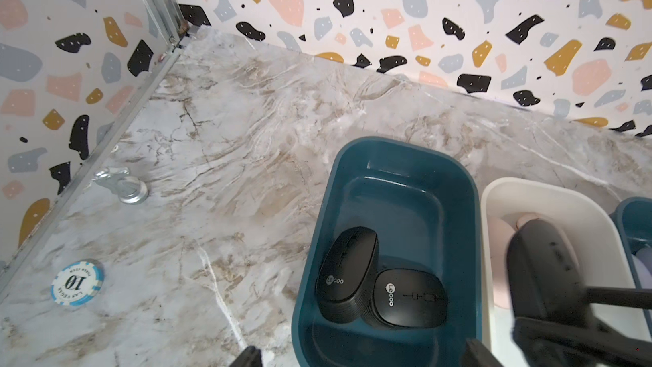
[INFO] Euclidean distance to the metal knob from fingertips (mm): 330
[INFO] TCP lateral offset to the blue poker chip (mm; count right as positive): -276
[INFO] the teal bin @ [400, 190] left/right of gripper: right
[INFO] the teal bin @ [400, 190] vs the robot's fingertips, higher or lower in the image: higher
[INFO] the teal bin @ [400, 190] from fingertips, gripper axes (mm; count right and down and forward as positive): [57, 57, 263]
